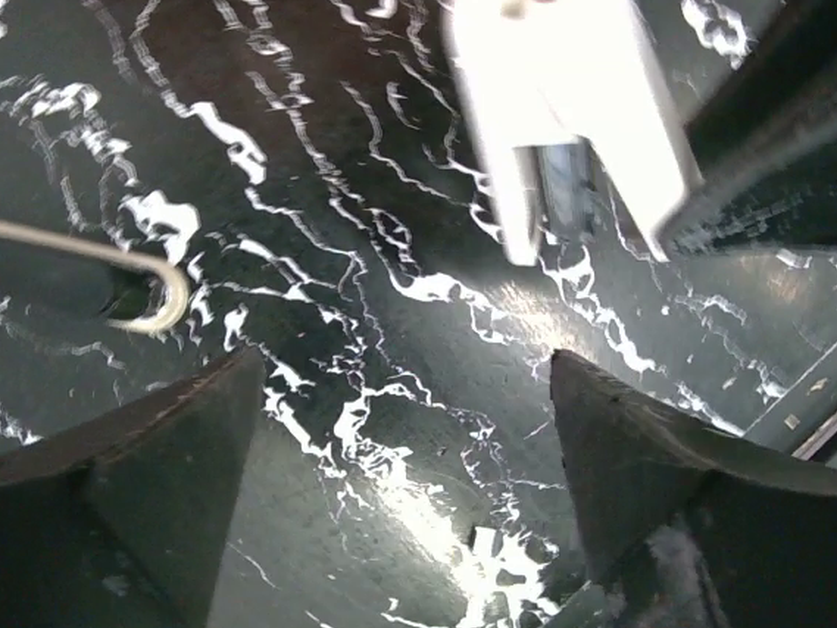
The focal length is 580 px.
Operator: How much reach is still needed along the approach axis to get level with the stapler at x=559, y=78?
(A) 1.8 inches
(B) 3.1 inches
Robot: (A)
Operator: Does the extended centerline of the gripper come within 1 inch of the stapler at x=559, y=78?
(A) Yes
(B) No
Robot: (B)
